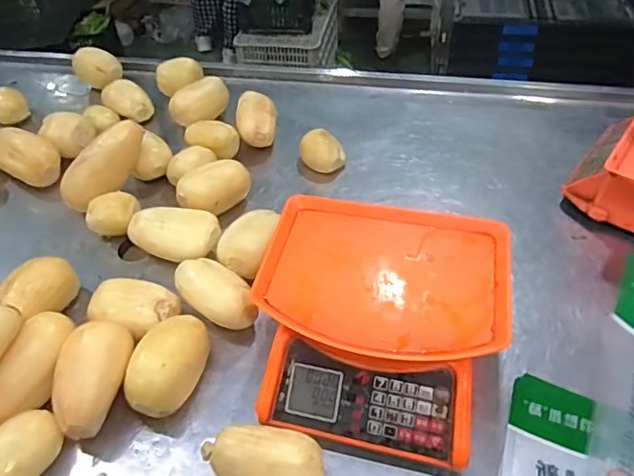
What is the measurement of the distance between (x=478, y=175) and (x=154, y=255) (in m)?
0.556

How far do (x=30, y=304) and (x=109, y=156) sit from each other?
272 millimetres

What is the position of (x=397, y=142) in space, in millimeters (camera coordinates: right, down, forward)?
(150, -180, 992)

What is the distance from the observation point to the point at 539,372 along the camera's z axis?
66.8 cm

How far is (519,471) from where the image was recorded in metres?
0.591

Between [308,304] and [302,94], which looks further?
[302,94]

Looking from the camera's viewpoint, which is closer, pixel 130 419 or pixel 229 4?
pixel 130 419

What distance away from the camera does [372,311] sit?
61.6cm

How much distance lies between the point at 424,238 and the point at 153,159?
514mm

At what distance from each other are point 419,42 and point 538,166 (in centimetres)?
170.4

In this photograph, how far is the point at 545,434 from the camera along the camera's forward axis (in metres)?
0.621

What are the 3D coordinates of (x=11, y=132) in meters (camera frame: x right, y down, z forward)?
(-0.568, -0.198, 0.969)

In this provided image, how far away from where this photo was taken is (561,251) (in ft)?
2.631

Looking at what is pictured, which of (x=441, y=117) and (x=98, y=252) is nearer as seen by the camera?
(x=98, y=252)

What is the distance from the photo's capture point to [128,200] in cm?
83.6

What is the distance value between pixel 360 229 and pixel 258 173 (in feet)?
1.100

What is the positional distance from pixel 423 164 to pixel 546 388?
441 millimetres

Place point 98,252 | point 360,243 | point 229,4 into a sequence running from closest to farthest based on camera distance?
point 360,243 < point 98,252 < point 229,4

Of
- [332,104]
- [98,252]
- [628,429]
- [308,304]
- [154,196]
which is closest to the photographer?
[628,429]

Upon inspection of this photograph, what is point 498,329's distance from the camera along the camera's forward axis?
1.904 feet

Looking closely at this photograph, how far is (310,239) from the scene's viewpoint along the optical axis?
0.689 metres

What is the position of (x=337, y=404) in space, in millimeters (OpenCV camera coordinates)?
(22, 184, 608)

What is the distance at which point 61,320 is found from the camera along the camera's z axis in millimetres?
672
